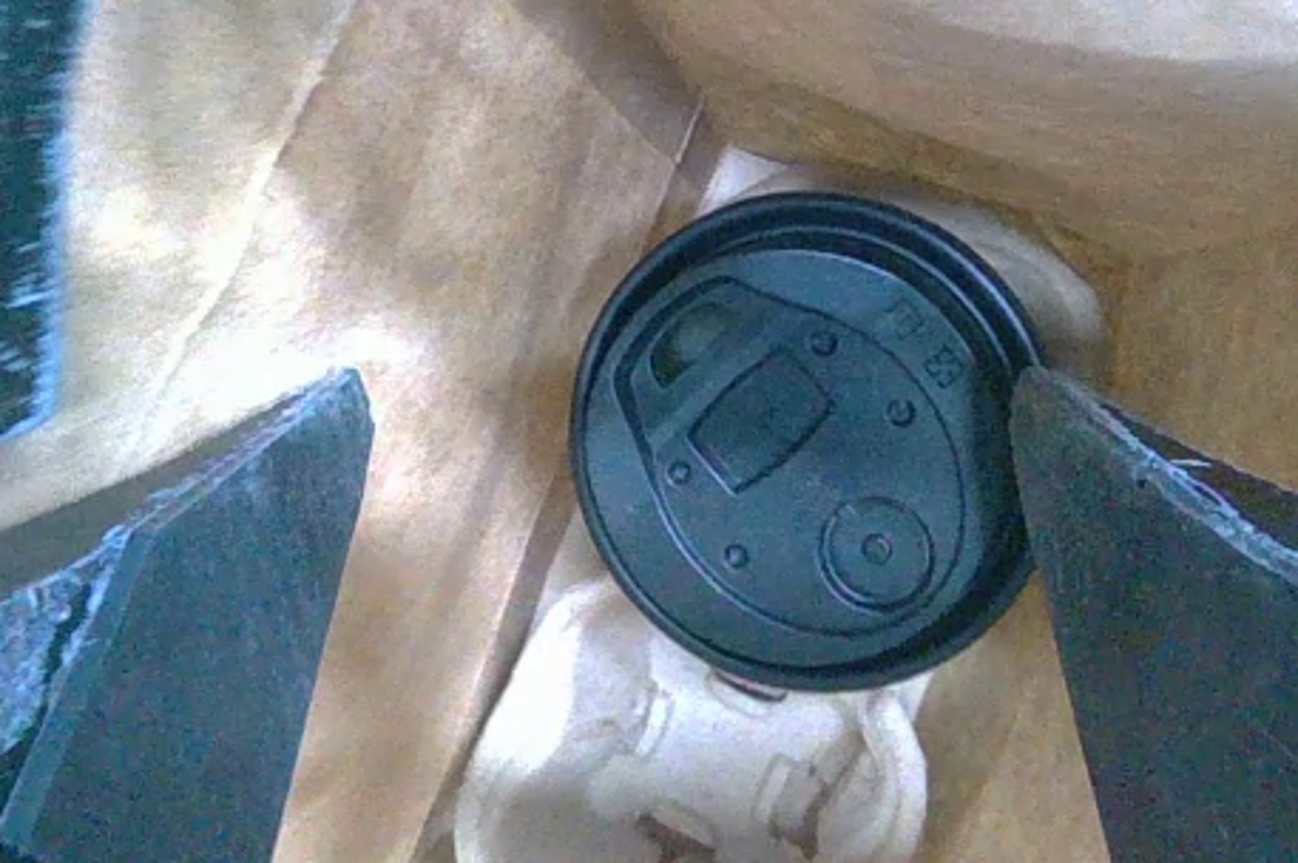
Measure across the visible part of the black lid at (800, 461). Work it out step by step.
True size ~ 8.3 cm
Endpoints: (789, 685), (815, 194)
Apparent size = sqrt((815 - 789)**2 + (685 - 194)**2) = 492 px
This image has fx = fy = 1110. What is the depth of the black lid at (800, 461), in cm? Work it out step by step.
Depth = focal length * true size / apparent size = 1110 * 8.3 / 492 = 18.7 cm
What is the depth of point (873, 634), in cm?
18.2
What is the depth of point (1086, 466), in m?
0.123
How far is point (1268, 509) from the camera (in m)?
0.097
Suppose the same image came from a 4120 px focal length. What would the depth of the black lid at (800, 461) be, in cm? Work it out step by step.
Depth = focal length * true size / apparent size = 4120 * 8.3 / 492 = 69.5 cm
